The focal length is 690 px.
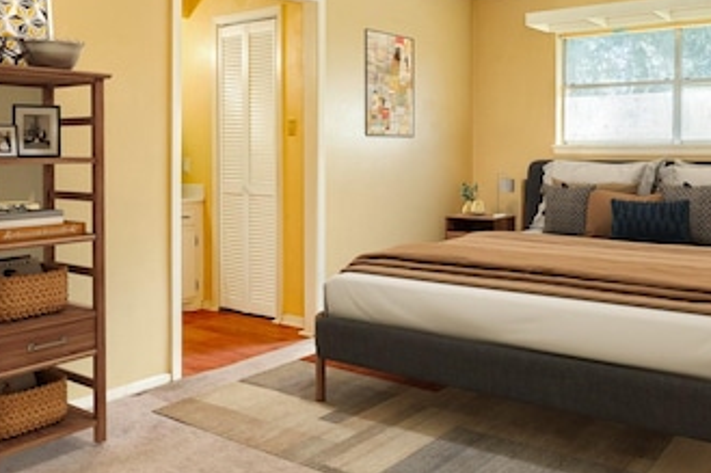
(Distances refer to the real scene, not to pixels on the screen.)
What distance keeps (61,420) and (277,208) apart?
7.18ft

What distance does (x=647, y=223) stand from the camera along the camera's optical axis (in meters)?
3.89

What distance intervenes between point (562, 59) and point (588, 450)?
3.54 meters

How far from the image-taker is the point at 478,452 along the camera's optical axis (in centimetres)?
282

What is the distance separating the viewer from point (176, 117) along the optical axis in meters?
3.82

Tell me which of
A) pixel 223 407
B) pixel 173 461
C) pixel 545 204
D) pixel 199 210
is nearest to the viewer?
pixel 173 461

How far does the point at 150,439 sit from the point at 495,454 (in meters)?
1.44

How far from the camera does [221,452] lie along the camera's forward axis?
9.87ft

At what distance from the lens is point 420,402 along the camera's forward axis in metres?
3.40

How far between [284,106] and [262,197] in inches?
26.8

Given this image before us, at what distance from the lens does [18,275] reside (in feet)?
9.85

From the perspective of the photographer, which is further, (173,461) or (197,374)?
(197,374)

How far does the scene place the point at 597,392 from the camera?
2.50 m

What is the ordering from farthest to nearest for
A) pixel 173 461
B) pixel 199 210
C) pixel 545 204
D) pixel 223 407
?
pixel 199 210, pixel 545 204, pixel 223 407, pixel 173 461

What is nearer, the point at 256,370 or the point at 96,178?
the point at 96,178

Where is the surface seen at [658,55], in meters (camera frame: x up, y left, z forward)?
(1.37, -2.29, 4.85)

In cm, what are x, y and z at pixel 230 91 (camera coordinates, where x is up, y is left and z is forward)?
(108, 90, 526)

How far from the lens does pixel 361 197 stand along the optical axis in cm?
495

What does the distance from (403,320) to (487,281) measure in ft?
1.42

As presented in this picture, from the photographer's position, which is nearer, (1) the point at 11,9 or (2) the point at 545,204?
(1) the point at 11,9

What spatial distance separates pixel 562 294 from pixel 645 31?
312cm

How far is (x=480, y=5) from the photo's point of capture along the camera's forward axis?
576 cm

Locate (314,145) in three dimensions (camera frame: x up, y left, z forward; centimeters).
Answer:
(60, 25, 459)
